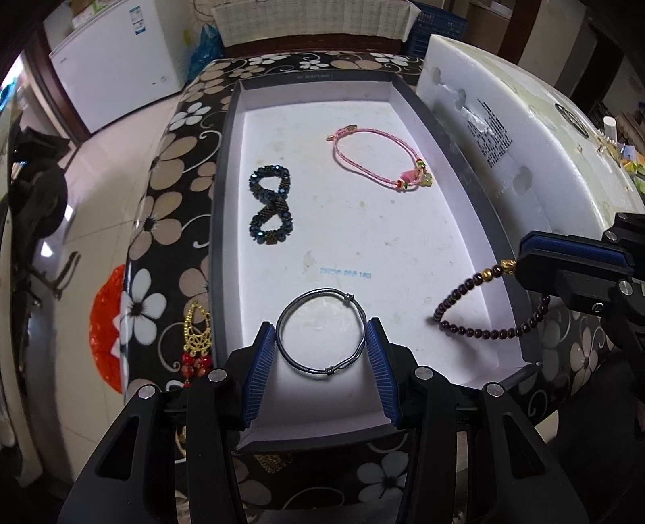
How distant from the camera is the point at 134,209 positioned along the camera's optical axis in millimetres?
698

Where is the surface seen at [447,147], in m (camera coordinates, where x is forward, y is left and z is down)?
(0.159, -0.097, -0.092)

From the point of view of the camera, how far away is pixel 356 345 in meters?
0.134

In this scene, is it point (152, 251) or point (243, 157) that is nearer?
point (152, 251)

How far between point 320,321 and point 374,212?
8.3 centimetres

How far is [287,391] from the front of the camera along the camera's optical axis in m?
0.123

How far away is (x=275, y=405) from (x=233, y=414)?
0.066 m

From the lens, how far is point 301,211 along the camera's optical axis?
16.6cm

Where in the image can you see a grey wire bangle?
(321, 333)

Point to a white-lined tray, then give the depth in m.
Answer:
(323, 210), 0.166 m

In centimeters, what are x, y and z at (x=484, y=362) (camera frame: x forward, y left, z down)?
(12.8, -10.6, 6.2)

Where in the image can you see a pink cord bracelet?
(379, 161)

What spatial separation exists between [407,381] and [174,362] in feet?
0.445

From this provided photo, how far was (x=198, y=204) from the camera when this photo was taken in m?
0.173

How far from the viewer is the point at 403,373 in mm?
78

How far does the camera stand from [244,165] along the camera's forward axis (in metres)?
0.184

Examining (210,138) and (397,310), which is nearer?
(397,310)

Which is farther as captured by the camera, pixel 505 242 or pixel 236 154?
pixel 236 154

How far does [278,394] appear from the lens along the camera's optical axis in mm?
123

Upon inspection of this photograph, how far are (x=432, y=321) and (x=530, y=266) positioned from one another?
79 mm

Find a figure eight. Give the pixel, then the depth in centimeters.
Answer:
(271,211), 16.4 centimeters
